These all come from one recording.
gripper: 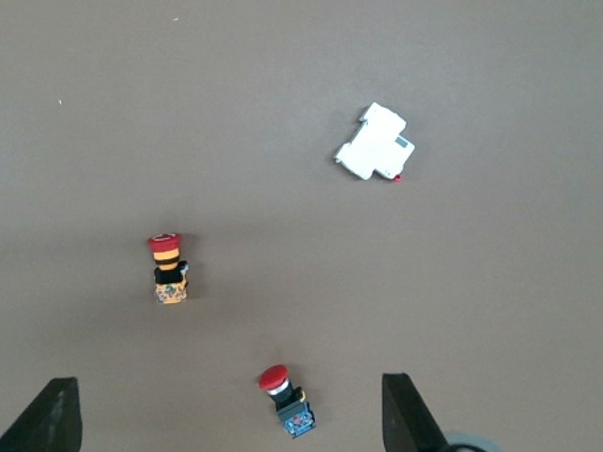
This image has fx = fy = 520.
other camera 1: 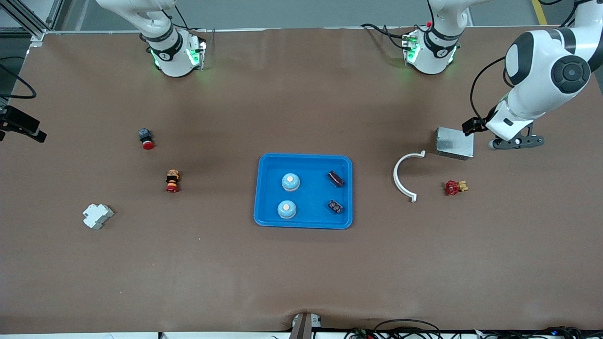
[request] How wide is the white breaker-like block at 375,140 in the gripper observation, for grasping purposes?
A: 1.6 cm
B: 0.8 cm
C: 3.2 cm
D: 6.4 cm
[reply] D
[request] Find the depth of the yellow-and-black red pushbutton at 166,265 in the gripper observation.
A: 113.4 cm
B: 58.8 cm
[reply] B
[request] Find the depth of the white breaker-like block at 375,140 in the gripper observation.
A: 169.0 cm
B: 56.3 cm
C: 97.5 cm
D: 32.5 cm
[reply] B
